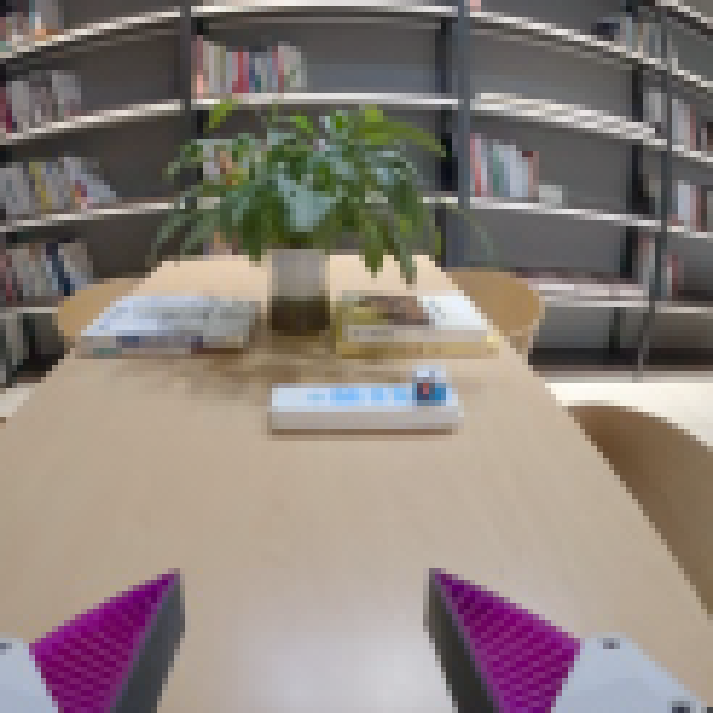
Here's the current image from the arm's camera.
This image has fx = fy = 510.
Say the depth of the green potted plant at x=304, y=188. Use metres.
About 0.59m
long light wooden table visible? Reply YES or NO.
YES
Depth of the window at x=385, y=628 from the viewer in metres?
Can't see any window
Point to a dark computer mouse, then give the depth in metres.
Dark computer mouse not visible
